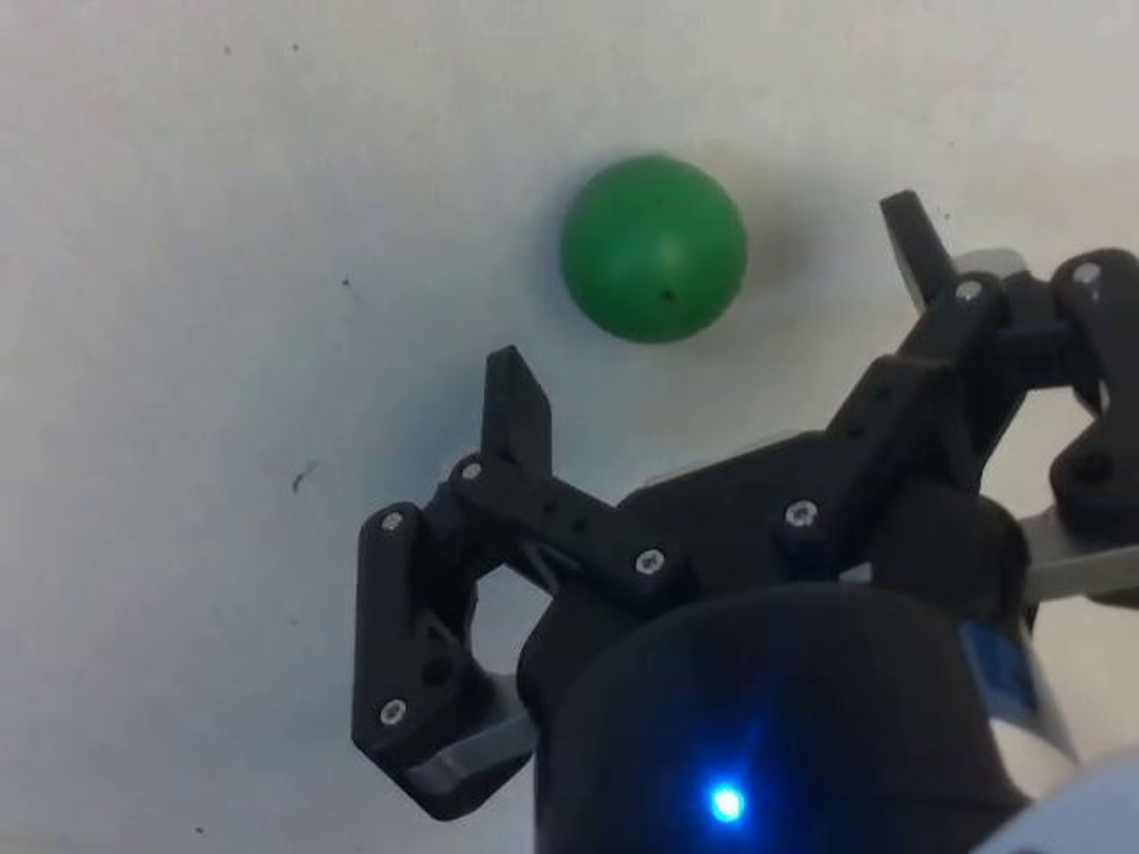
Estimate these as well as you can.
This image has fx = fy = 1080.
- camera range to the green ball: 24.1 cm
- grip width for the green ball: 4.4 cm
